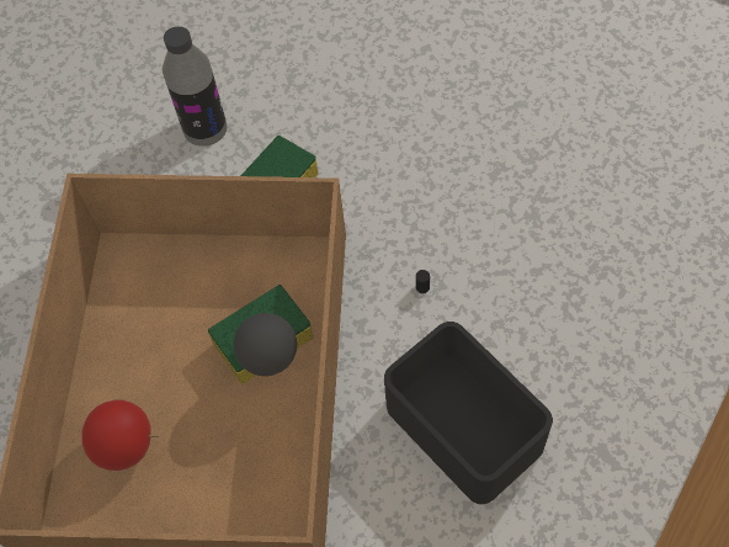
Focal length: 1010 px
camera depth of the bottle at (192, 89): 1197mm.
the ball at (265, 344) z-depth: 1040mm.
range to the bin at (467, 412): 1098mm.
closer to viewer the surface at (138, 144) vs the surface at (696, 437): The surface at (696, 437).
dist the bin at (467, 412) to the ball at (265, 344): 235mm.
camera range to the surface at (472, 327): 1151mm.
